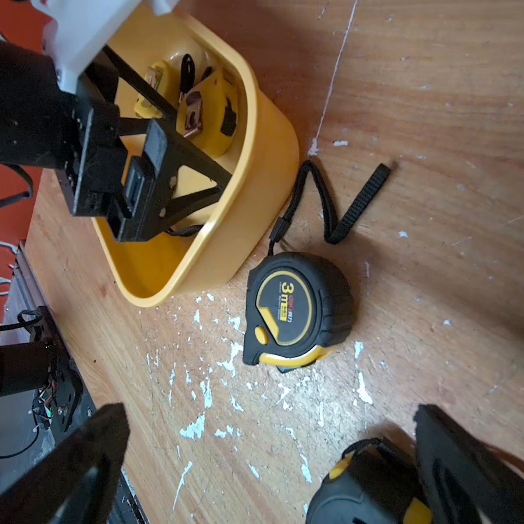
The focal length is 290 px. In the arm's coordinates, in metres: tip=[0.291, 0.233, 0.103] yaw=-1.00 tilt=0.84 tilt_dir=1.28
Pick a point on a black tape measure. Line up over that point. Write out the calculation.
Black tape measure: pixel (299, 301)
Going straight down, the gripper lands at: (369, 370)
Offset right in the picture ~ -0.024 m
Offset up in the picture ~ 0.036 m
Picture right, in the arm's axes = (cos(yaw), sin(yaw)) = (cos(-1.00), sin(-1.00)) = (0.540, -0.841)
Picture up, in the arm's axes = (-sin(yaw), cos(yaw)) = (0.841, 0.540)
Move = offset right * picture right + offset up * picture up = -0.024 * (0.540, -0.841) + 0.036 * (0.841, 0.540) = (0.017, 0.040) m
New position = tip + move = (0.291, 0.233) + (0.017, 0.040) = (0.308, 0.273) m
Distance to move = sqrt(0.017**2 + 0.040**2) = 0.043 m
Lined up to begin with (within 0.02 m)? 0.043 >= 0.02, so no
